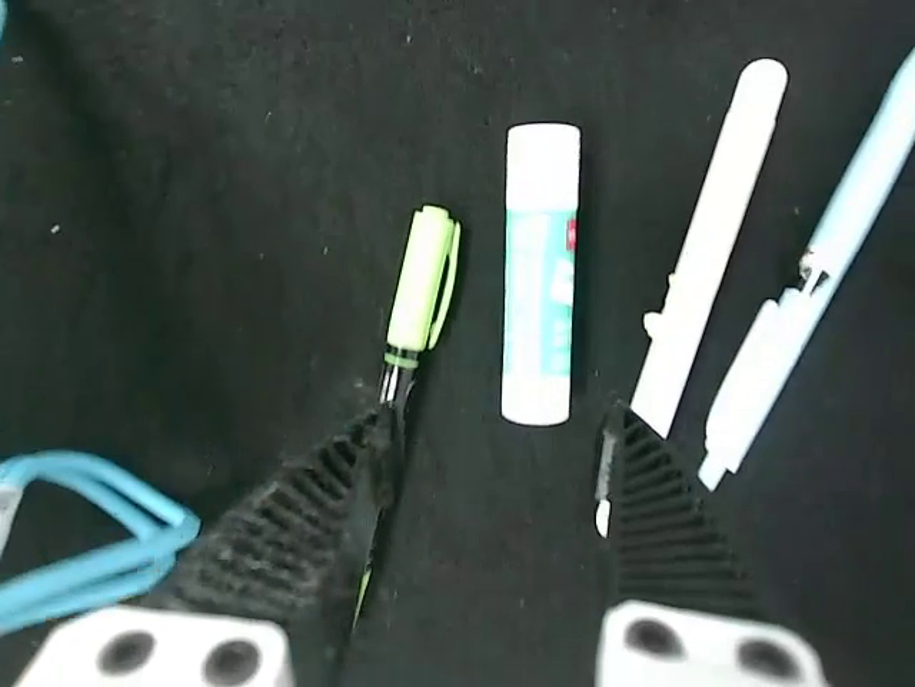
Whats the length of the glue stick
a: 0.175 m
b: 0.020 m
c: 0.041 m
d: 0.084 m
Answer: d: 0.084 m
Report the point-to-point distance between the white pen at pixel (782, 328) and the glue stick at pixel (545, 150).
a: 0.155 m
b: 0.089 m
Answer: b: 0.089 m
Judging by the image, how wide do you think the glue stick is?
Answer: 0.019 m
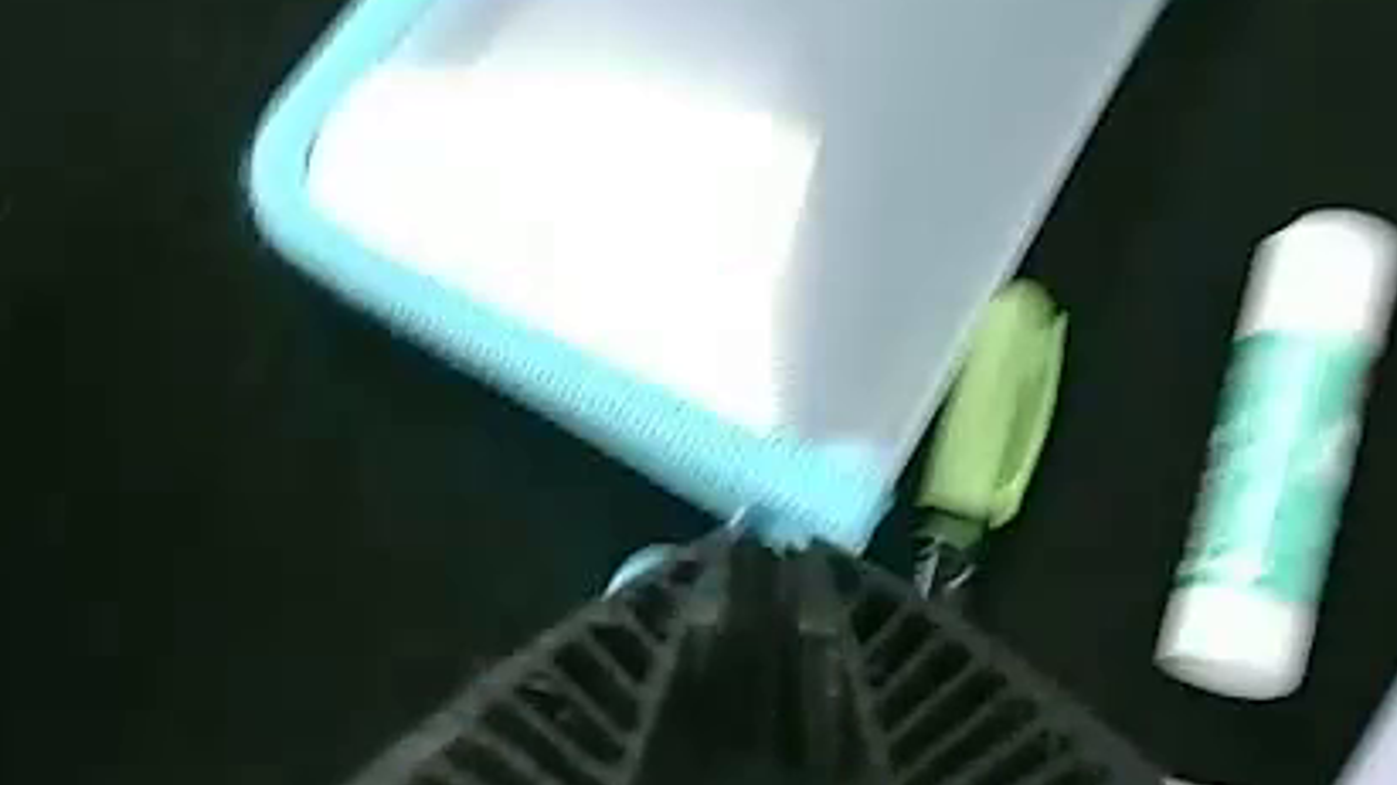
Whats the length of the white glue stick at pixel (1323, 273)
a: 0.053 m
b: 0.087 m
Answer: b: 0.087 m
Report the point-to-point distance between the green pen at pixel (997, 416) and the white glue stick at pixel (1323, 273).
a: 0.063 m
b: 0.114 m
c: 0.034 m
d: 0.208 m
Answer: a: 0.063 m
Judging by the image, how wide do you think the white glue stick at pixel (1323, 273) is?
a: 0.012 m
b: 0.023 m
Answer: b: 0.023 m
